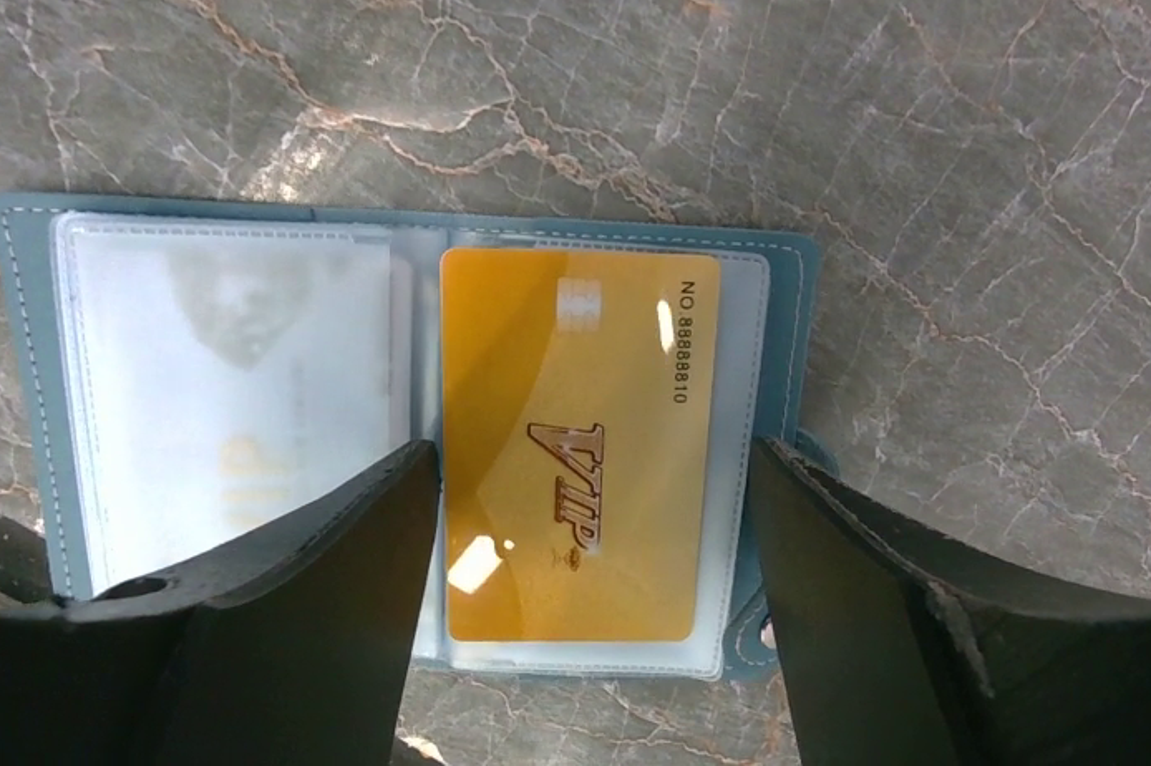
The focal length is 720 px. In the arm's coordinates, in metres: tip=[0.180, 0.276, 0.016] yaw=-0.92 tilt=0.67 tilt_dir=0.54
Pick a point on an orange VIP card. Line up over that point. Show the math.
Orange VIP card: pixel (574, 327)
Where the gripper would land: (592, 453)
Offset right in the picture ≈ -0.004 m
Offset up in the picture ≈ 0.028 m
Picture right, in the arm's axes = (cos(yaw), sin(yaw)) = (cos(-0.92), sin(-0.92)) = (0.606, -0.796)
Picture up, in the arm's axes = (-sin(yaw), cos(yaw)) = (0.796, 0.606)
Move = offset right × picture right + offset up × picture up = -0.004 × (0.606, -0.796) + 0.028 × (0.796, 0.606) = (0.020, 0.020) m
Target = tip + move = (0.180, 0.276) + (0.020, 0.020) = (0.200, 0.296) m
Length of the move = √(0.020² + 0.020²) = 0.028 m
Lined up before moving (within 0.02 m)? 0.028 ≥ 0.02, so no
